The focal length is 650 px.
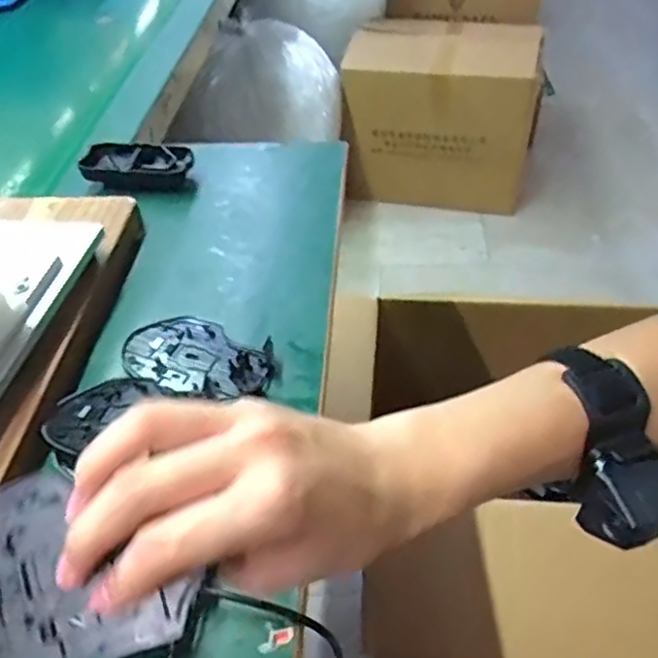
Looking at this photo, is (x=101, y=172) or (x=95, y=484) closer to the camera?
(x=95, y=484)

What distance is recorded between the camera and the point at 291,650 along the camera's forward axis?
340 millimetres

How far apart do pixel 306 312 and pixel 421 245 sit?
1.407 metres

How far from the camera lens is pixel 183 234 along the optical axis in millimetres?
609

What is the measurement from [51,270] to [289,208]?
0.227 meters

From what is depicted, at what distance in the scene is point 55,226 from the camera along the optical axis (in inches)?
20.64

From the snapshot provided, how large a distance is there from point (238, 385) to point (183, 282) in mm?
140

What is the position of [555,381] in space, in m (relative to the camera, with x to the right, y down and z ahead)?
(0.117, 0.027, 0.333)

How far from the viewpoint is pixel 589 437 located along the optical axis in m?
0.325

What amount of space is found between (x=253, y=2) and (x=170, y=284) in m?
1.458

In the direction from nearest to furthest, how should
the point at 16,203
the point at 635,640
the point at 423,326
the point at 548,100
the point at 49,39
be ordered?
the point at 16,203 < the point at 635,640 < the point at 423,326 < the point at 49,39 < the point at 548,100

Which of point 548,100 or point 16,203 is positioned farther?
point 548,100

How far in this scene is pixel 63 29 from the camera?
1317 millimetres

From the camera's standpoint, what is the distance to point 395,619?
0.720 m

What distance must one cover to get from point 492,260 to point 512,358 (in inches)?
35.76

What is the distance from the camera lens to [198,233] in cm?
61.1

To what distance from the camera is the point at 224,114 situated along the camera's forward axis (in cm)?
146.8

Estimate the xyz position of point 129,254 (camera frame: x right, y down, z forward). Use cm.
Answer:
(-17.6, -6.5, 57.0)

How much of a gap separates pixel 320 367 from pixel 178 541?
10.45 inches

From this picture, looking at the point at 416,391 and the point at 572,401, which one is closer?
the point at 572,401

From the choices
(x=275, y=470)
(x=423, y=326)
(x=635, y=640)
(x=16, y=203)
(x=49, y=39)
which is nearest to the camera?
(x=275, y=470)

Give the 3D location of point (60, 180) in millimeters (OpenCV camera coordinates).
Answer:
(-277, -154, 668)

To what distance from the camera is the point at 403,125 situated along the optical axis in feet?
5.753
